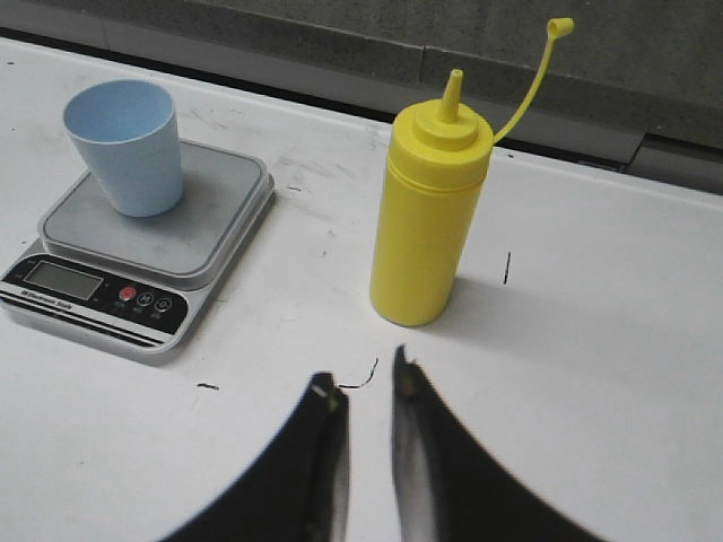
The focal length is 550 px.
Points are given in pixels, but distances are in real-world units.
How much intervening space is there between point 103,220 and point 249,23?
257mm

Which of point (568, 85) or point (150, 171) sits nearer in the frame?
point (150, 171)

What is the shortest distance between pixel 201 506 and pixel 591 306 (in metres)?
0.329

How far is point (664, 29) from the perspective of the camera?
58.6 centimetres

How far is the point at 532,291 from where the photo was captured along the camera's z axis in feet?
1.528

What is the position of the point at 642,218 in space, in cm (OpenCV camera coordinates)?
(27.0, -3.7, 53.3)

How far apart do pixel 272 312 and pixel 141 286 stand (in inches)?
3.88

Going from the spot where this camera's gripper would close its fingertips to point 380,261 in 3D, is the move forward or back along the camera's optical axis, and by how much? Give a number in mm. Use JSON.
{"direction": "forward", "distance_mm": 283}

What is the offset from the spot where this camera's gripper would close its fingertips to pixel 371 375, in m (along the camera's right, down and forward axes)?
(0.006, 0.054, 0.288)

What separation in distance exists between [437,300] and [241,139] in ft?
0.932

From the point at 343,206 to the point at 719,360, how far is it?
1.081 feet

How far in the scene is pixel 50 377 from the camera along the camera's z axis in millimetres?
388

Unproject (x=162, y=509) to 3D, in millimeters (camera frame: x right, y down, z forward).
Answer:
(-118, 151, 337)

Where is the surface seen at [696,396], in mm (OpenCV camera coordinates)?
(247, 101, 409)

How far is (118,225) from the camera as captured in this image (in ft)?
1.423

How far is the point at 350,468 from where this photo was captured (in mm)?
360

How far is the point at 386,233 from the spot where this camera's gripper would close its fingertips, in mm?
261

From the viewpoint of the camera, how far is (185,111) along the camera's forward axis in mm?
599

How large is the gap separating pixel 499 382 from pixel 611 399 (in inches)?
3.15

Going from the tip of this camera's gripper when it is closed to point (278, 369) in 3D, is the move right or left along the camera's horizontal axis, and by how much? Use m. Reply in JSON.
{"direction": "left", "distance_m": 0.061}

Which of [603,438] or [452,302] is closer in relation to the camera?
[603,438]

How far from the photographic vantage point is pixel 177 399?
38.4 centimetres

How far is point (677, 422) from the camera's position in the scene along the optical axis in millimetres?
395

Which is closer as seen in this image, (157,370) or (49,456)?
(49,456)

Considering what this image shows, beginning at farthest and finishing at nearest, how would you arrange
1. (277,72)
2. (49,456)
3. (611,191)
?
(277,72)
(611,191)
(49,456)

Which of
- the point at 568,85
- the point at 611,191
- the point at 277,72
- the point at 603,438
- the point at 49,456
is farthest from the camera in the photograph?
the point at 277,72

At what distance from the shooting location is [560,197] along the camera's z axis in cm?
54.6
